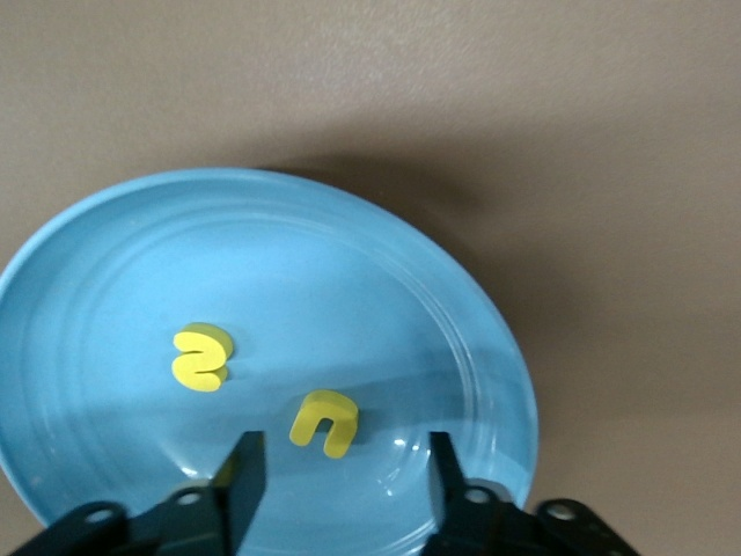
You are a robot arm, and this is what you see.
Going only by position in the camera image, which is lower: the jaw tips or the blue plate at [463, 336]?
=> the jaw tips
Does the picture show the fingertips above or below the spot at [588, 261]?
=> below
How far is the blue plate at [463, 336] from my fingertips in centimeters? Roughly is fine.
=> roughly 6 cm
